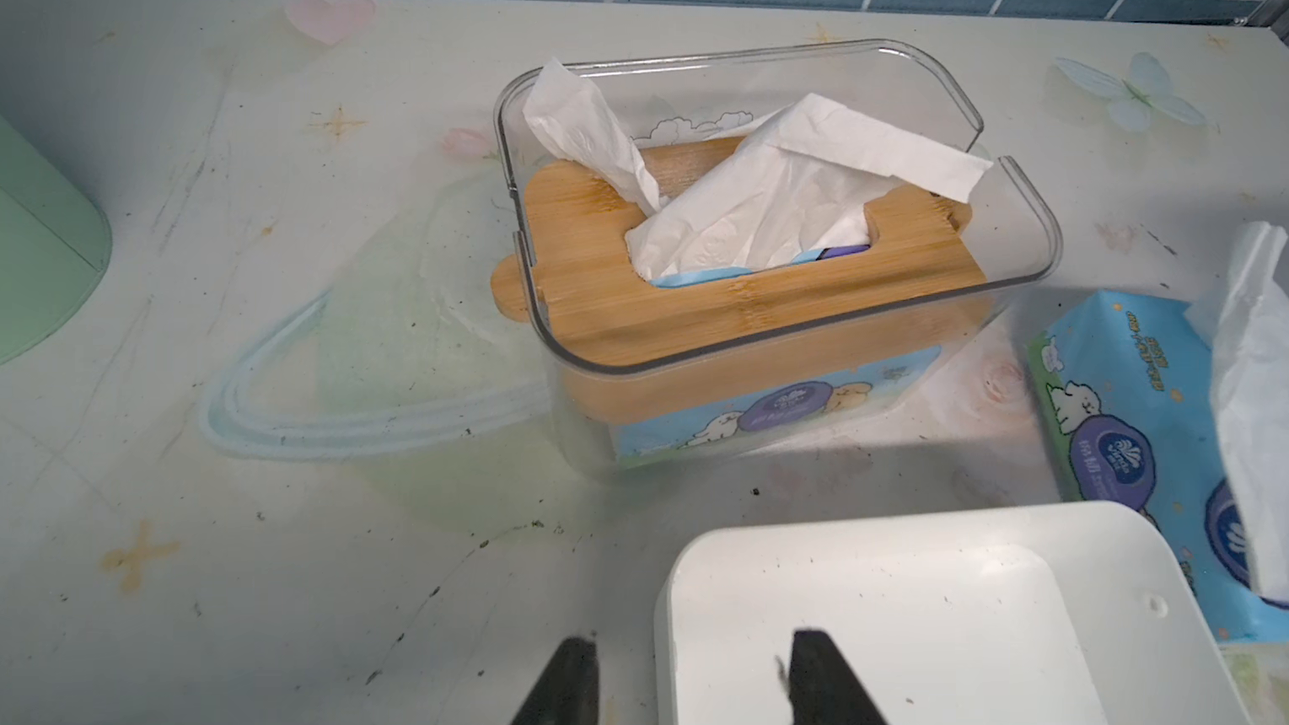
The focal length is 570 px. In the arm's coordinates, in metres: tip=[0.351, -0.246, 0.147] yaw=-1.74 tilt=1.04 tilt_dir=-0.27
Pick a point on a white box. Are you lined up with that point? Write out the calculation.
White box: at (867, 653)
Going straight down, the gripper lands at: (633, 674)
Error right in the picture ~ 0.091 m
Error up in the picture ~ 0.006 m
Picture right, in the arm's axes = (cos(yaw), sin(yaw)) = (cos(-1.74), sin(-1.74)) = (-0.168, -0.986)
Picture up, in the arm's axes = (-sin(yaw), cos(yaw)) = (0.986, -0.168)
Move = error right * picture right + error up * picture up = 0.091 * (-0.168, -0.986) + 0.006 * (0.986, -0.168) = (-0.009, -0.091) m
New position = tip + move = (0.351, -0.246) + (-0.009, -0.091) = (0.342, -0.337) m
Length of the move = sqrt((-0.009)**2 + (-0.091)**2) = 0.091 m
Lined up (within 0.02 m)? 0.091 >= 0.02, so no
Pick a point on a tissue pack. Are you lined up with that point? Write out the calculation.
Tissue pack: at (1131, 445)
Going straight down, the gripper lands at: (633, 674)
Error right in the picture ~ 0.206 m
Error up in the picture ~ 0.078 m
Picture right, in the arm's axes = (cos(yaw), sin(yaw)) = (cos(-1.74), sin(-1.74)) = (-0.168, -0.986)
Picture up, in the arm's axes = (-sin(yaw), cos(yaw)) = (0.986, -0.168)
Move = error right * picture right + error up * picture up = 0.206 * (-0.168, -0.986) + 0.078 * (0.986, -0.168) = (0.042, -0.216) m
New position = tip + move = (0.351, -0.246) + (0.042, -0.216) = (0.393, -0.462) m
Length of the move = sqrt(0.042**2 + (-0.216)**2) = 0.220 m
Lined up (within 0.02 m)? 0.220 >= 0.02, so no
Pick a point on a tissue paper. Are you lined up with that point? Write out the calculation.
Tissue paper: at (1279, 409)
Going straight down, the gripper lands at: (633, 674)
Error right in the picture ~ 0.222 m
Error up in the picture ~ 0.076 m
Picture right, in the arm's axes = (cos(yaw), sin(yaw)) = (cos(-1.74), sin(-1.74)) = (-0.168, -0.986)
Picture up, in the arm's axes = (-sin(yaw), cos(yaw)) = (0.986, -0.168)
Move = error right * picture right + error up * picture up = 0.222 * (-0.168, -0.986) + 0.076 * (0.986, -0.168) = (0.038, -0.232) m
New position = tip + move = (0.351, -0.246) + (0.038, -0.232) = (0.389, -0.478) m
Length of the move = sqrt(0.038**2 + (-0.232)**2) = 0.235 m
Lined up (within 0.02 m)? 0.235 >= 0.02, so no
